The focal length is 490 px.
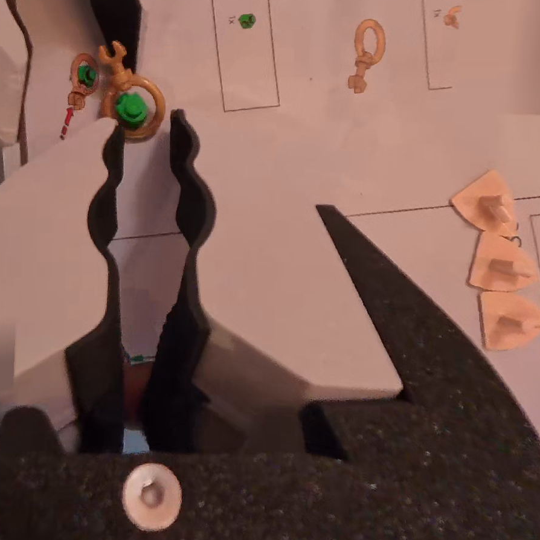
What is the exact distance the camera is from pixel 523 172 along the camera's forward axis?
16.4 centimetres

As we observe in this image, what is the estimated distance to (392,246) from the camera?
15.9cm

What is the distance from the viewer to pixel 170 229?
14.3cm

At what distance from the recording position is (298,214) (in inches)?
3.78

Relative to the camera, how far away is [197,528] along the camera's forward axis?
54mm

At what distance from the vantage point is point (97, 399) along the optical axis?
0.078 meters

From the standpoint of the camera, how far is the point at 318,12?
14.4cm
